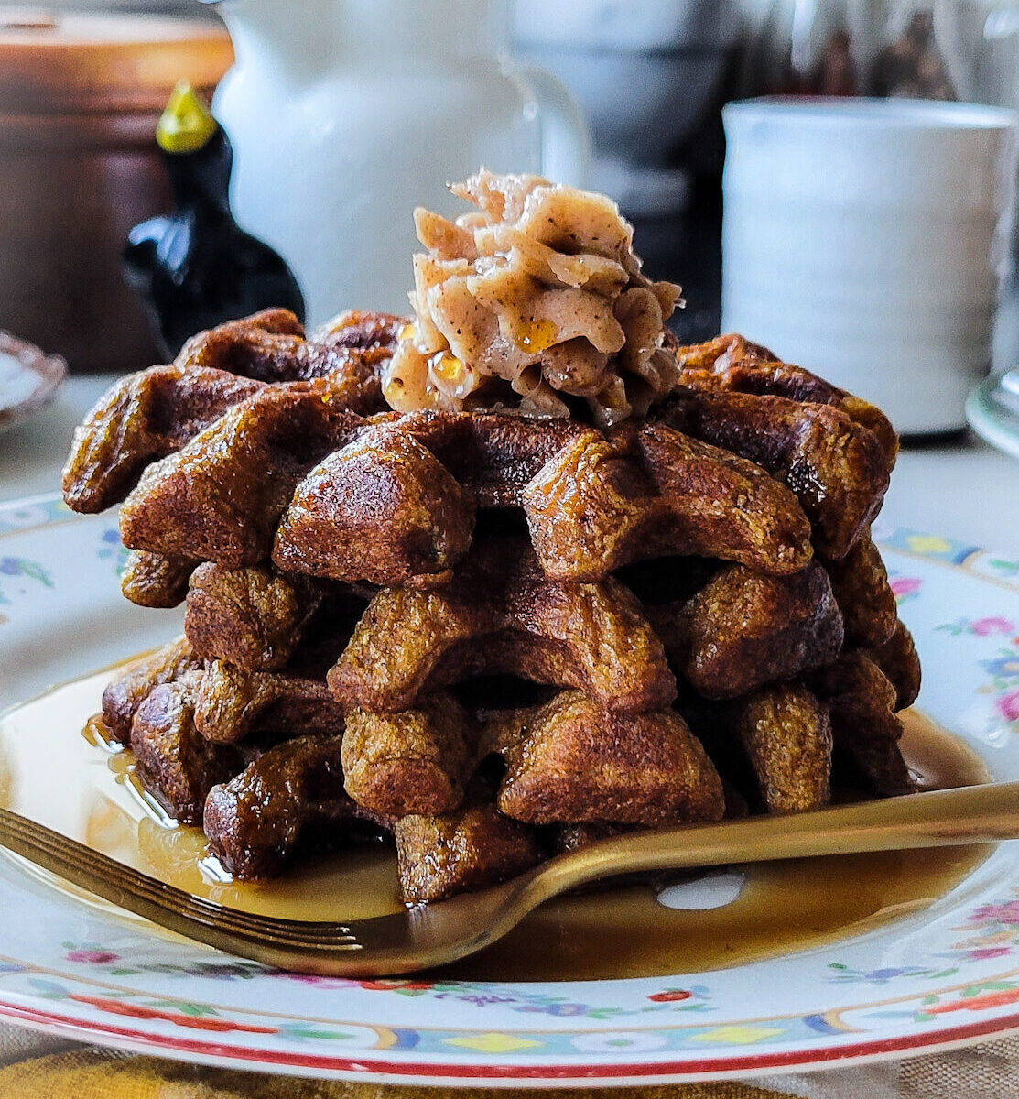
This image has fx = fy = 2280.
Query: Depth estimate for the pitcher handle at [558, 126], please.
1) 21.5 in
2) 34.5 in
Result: 1
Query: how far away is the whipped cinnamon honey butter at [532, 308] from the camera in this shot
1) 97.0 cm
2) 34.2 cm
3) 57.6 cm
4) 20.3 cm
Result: 2
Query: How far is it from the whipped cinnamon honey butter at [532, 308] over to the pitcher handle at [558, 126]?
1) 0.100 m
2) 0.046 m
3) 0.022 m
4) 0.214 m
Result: 4
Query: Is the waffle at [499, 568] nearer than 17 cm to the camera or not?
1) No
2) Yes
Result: 1
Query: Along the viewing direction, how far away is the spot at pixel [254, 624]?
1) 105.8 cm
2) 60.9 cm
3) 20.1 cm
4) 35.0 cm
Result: 4
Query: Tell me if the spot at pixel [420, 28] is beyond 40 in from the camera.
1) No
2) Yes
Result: 1
